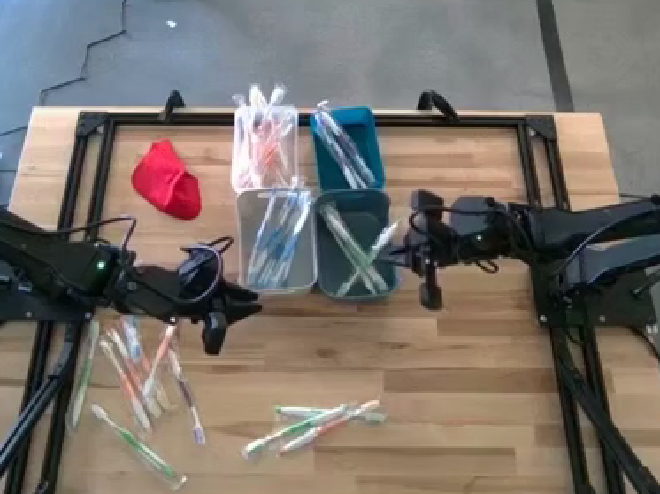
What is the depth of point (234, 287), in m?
0.864
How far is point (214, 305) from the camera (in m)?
0.795
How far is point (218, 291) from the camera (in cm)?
86.3
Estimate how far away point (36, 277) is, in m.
0.883
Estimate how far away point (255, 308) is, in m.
0.856
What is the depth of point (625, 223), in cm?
73.5
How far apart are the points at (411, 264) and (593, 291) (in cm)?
31.6
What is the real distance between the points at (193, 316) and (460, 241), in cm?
40.9
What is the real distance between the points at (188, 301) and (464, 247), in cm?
41.2
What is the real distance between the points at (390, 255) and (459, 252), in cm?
11.7
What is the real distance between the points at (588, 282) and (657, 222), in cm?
20.5
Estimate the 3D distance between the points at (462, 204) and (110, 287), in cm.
49.1
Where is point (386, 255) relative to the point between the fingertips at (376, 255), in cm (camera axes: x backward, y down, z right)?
1.9, -0.2, 1.5
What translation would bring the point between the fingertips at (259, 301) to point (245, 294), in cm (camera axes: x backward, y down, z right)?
0.0, -1.1, -2.2
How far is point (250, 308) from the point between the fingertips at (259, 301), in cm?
2.9
